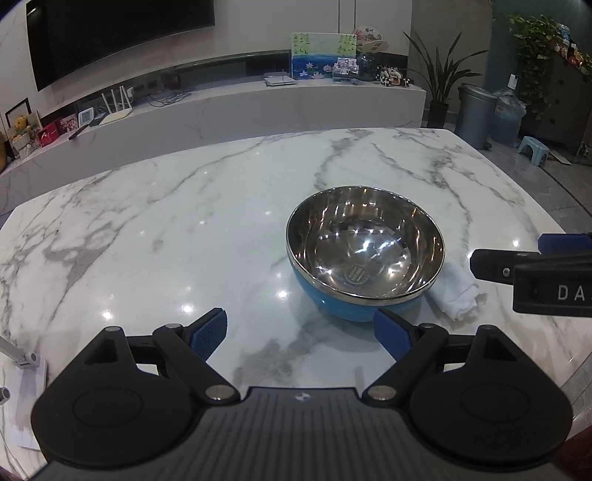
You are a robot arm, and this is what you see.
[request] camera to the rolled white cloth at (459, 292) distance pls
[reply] 22.5 cm
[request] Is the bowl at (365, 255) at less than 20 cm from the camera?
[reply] no
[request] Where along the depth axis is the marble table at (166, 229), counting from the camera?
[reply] 33.5 cm
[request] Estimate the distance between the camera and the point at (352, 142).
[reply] 50.7 cm
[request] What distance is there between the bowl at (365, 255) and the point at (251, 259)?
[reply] 12.3 cm
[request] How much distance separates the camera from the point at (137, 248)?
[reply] 31.2 cm
